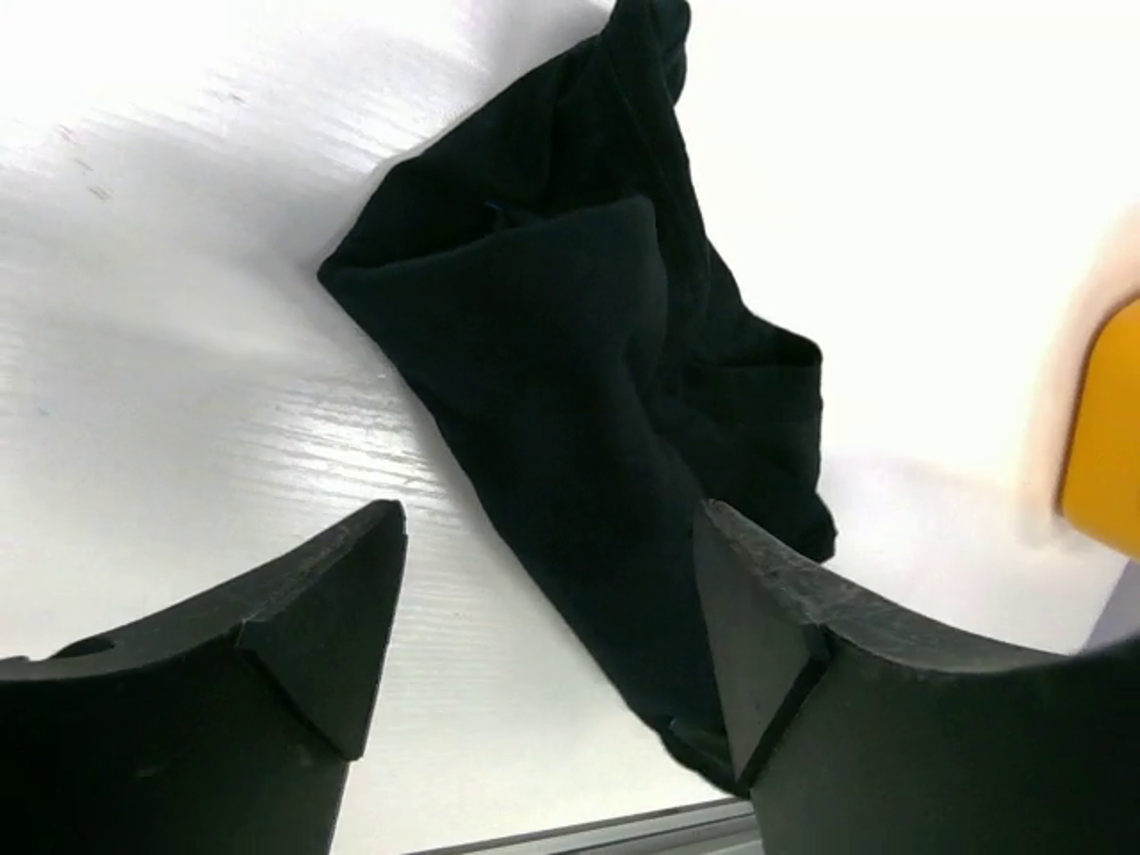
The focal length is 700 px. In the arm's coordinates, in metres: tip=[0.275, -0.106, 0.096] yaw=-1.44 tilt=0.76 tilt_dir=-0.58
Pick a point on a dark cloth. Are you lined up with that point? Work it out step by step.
Dark cloth: pixel (531, 268)
Spot straight below the gripper: (408, 408)
Offset right in the image ~ 0.027 m
Offset up in the image ~ 0.045 m
Image right, in the arm's axes = (cos(yaw), sin(yaw)) = (cos(-1.44), sin(-1.44)) = (0.130, -0.991)
Image up, in the arm's axes = (-sin(yaw), cos(yaw)) = (0.991, 0.130)
Move = offset right * image right + offset up * image up = 0.027 * (0.130, -0.991) + 0.045 * (0.991, 0.130) = (0.048, -0.021) m
Target = tip + move = (0.275, -0.106) + (0.048, -0.021) = (0.323, -0.127) m
Length of the move = sqrt(0.048**2 + (-0.021)**2) = 0.052 m
Lined up (within 0.02 m)? 0.052 >= 0.02, so no
